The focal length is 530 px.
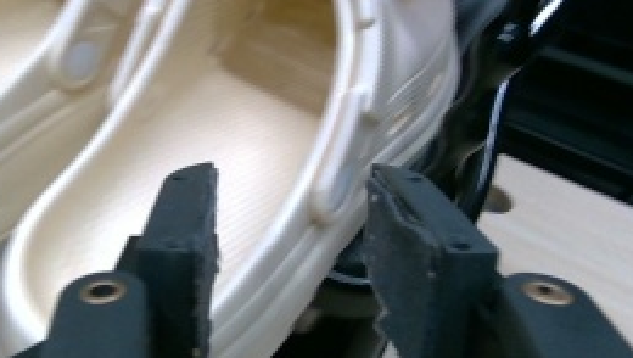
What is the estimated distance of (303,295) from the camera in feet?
0.578

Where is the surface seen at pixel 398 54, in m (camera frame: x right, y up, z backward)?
(0.027, 0.042, -0.184)

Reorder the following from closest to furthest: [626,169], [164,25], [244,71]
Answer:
[164,25]
[244,71]
[626,169]

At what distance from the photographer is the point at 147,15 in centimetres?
17.6

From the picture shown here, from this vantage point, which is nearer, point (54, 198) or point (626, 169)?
point (54, 198)

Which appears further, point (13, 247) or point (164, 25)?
point (164, 25)

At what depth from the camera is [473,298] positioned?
7.7 centimetres

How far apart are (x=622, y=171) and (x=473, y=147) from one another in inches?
41.07

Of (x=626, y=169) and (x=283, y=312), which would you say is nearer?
(x=283, y=312)

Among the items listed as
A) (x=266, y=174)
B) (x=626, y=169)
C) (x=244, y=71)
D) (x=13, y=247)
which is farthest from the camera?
(x=626, y=169)

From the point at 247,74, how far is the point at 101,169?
8.2cm

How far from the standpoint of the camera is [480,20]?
314mm

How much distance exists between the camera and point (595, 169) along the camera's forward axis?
1105 mm

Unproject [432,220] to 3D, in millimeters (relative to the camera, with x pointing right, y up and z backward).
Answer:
(17, -6, -84)

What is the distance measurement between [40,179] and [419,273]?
170 mm

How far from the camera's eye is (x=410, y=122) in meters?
0.207

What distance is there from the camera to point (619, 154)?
1.113 m

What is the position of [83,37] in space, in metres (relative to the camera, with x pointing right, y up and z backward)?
(-0.087, 0.053, -0.188)

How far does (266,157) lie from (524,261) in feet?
0.934

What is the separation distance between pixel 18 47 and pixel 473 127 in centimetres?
20.1

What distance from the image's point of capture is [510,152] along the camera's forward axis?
45.28 inches

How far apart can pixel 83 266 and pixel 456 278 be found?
13.4 centimetres

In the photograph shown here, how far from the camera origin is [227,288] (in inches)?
5.85
